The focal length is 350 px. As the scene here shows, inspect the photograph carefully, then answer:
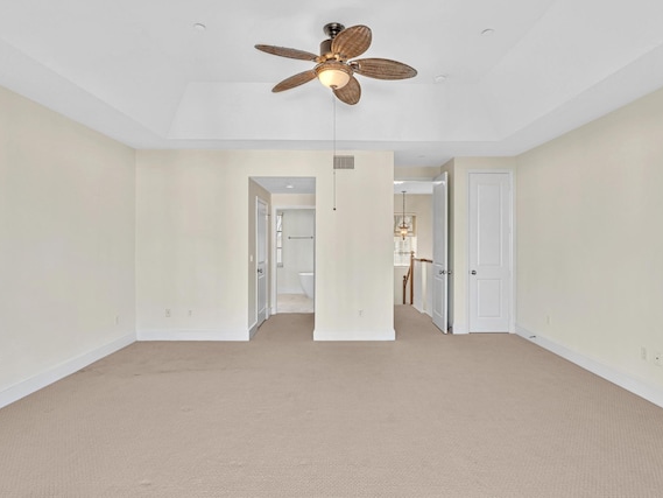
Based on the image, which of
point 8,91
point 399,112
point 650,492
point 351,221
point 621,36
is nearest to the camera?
point 650,492

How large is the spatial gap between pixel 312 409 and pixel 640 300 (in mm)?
3068

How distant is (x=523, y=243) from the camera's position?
493 cm

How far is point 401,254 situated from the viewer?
375 inches

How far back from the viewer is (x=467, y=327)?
5.18 m

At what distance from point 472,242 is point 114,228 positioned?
492 centimetres

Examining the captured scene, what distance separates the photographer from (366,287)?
485 cm

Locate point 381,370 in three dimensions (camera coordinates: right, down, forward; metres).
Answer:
(0.54, 1.30, 3.68)

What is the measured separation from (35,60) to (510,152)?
526 cm

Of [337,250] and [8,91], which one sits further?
[337,250]

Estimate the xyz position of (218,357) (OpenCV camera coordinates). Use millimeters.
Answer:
(-1342, 1293, 4144)

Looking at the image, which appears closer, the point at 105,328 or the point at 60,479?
the point at 60,479

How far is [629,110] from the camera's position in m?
3.15

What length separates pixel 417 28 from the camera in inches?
115

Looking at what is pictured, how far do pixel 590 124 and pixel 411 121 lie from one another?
6.17ft

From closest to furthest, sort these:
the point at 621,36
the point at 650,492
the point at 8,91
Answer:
the point at 650,492 → the point at 621,36 → the point at 8,91

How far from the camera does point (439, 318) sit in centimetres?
547

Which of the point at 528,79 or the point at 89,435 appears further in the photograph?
the point at 528,79

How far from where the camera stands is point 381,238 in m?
4.83

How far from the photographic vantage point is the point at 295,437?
2411mm

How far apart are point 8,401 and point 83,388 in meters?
0.50

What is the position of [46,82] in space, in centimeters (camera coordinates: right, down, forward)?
(-231, -135, 285)

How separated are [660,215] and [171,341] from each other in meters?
5.56
